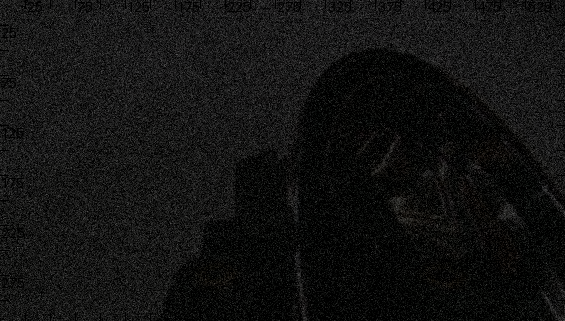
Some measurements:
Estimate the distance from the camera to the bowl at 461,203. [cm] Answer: 17.4 centimetres
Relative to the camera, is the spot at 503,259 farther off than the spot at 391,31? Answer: no
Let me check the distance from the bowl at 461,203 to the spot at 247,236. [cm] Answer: 11.5 centimetres
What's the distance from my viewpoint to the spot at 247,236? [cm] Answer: 8.0 centimetres
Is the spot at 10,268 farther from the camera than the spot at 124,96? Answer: no
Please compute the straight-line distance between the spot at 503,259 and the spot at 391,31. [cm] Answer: 12.9 centimetres
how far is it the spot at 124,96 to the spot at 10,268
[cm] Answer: 7.1 centimetres
